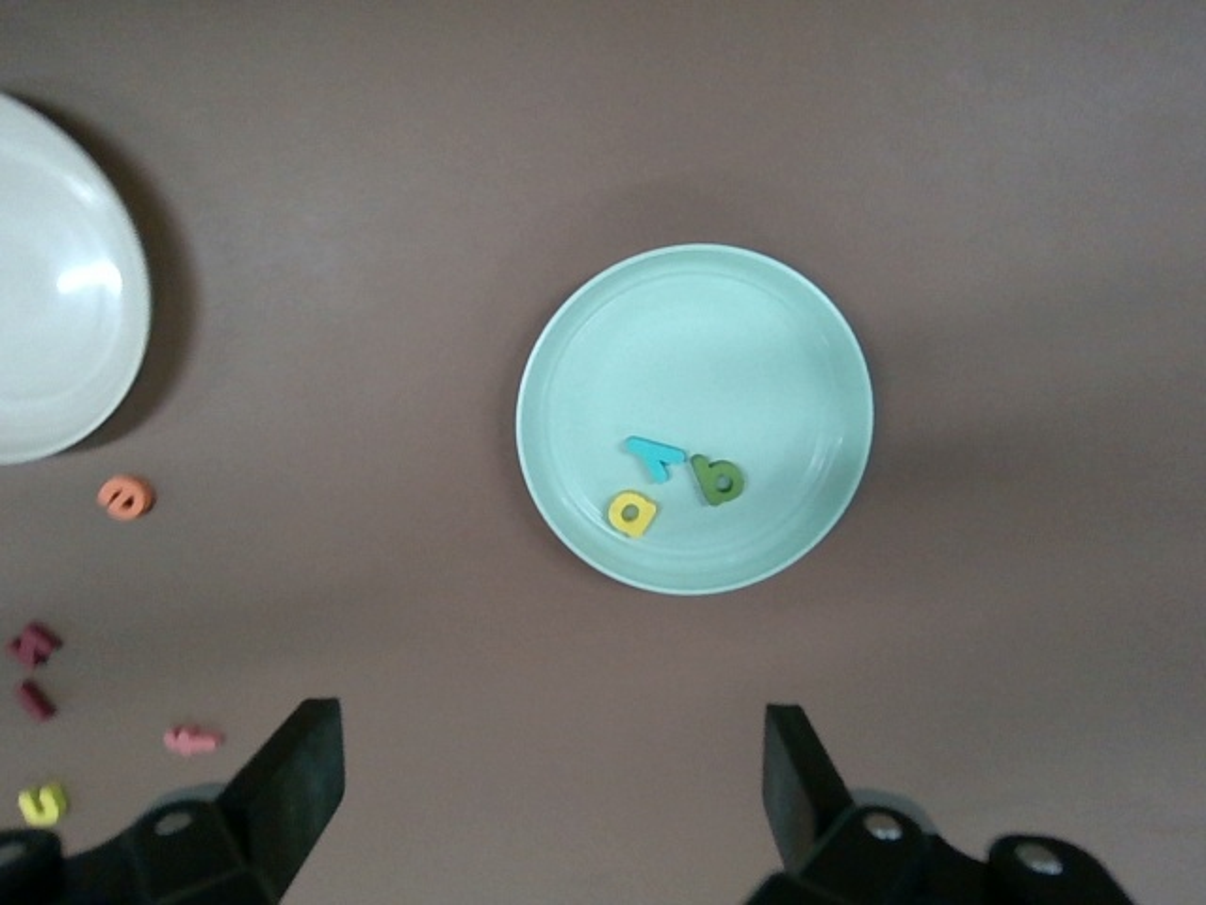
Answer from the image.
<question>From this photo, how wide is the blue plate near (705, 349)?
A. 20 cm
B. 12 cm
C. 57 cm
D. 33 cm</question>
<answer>A</answer>
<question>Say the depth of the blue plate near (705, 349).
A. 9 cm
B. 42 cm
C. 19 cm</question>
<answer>B</answer>
